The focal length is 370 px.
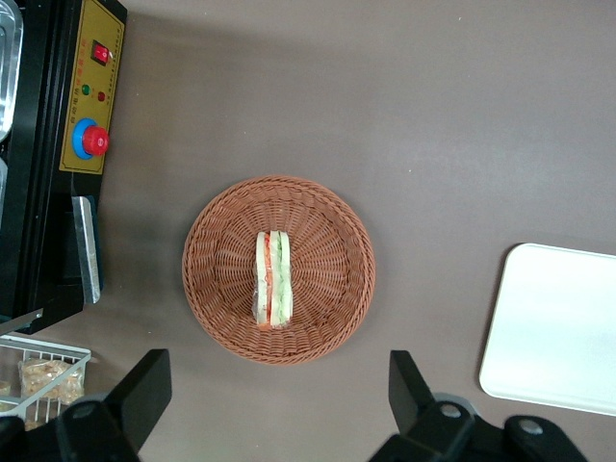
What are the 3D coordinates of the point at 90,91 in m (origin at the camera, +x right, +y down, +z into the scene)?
(-0.302, -0.198, 0.509)

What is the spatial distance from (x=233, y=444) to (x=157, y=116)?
0.575 metres

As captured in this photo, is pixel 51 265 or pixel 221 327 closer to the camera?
pixel 51 265

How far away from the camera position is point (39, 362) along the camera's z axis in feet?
2.001

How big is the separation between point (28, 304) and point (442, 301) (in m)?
0.601

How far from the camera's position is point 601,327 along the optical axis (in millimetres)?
601

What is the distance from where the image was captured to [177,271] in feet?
2.042

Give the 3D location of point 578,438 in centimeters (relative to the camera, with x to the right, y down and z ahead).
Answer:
(45.4, 34.2, 63.0)

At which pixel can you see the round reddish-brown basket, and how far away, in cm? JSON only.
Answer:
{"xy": [221, 289], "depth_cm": 61.5}

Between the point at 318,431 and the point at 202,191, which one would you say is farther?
the point at 318,431

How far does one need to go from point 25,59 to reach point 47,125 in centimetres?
7.5

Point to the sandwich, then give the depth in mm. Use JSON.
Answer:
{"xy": [273, 279], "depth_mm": 536}

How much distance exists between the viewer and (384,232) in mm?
600

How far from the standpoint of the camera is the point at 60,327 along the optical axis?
64.4 cm

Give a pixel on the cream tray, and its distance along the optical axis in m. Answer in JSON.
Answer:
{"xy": [563, 328], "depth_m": 0.603}

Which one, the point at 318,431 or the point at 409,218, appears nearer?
the point at 409,218

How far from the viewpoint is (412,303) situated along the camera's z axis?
2.013ft

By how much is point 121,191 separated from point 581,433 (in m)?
0.868

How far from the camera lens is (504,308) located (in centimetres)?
60.1

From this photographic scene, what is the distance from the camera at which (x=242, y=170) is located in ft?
1.954
